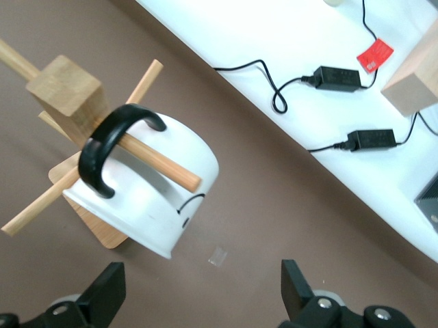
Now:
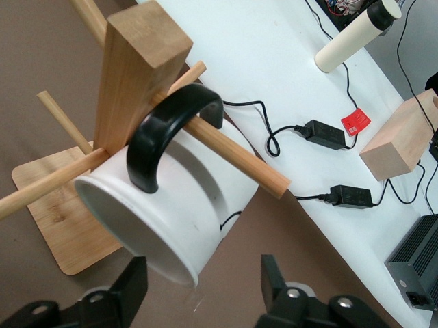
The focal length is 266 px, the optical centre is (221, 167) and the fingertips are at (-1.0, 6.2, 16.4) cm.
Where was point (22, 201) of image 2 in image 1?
[34, 211]
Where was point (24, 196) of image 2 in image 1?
[35, 208]
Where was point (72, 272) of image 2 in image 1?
[112, 246]
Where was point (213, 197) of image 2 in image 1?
[164, 190]
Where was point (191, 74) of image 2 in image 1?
[147, 78]
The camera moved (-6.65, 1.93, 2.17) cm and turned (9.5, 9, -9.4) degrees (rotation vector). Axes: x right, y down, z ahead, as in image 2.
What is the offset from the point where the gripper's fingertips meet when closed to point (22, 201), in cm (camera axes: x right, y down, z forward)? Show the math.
In image 1: (34, 211)
Lens distortion: small
With the camera's turn undone = (34, 211) rotated by (-9.5, -9, 9.4) degrees = (-55, 226)
Parallax in x = -55 − 22 = -77 px
Pixels from centre = -55 − 221 = -276 px
Depth = (focal length × move right − pixels from centre × move ahead) / parallax = (266 × (-6.65) − (-276) × 2.17) / (-77) = (-1768.9 − (-598.92)) / (-77) = -1169.98 / (-77) = 15.2 cm
Right of the camera = (x − centre x) × depth / focal length = (22 − 221) × 15.2 / 266 = -11.4 cm
Down from the camera = (y − centre y) × depth / focal length = (201 − 167) × 15.2 / 266 = 1.9 cm
Offset = (right, down, depth) − fingertips = (-11.4, 1.9, 15.2) − (-1.0, 6.2, 16.4) = (-10.4, -4.3, -1.2) cm
Between the fingers? no
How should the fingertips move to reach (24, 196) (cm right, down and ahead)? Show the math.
In image 1: (35, 208)
Lens distortion: small
With the camera's turn undone = (35, 208) rotated by (-9.5, -9, 9.4) degrees = (-53, 223)
Parallax in x = -53 − 24 = -77 px
Pixels from centre = -53 − 221 = -274 px
Depth = (focal length × move right − pixels from centre × move ahead) / parallax = (266 × (-6.65) − (-274) × 2.17) / (-77) = (-1768.9 − (-594.58)) / (-77) = -1174.32 / (-77) = 15.3 cm
Right of the camera = (x − centre x) × depth / focal length = (24 − 221) × 15.3 / 266 = -11.3 cm
Down from the camera = (y − centre y) × depth / focal length = (196 − 167) × 15.3 / 266 = 1.7 cm
Offset = (right, down, depth) − fingertips = (-11.3, 1.7, 15.3) − (-1.0, 6.2, 16.4) = (-10.3, -4.5, -1.1) cm
Between the fingers? no
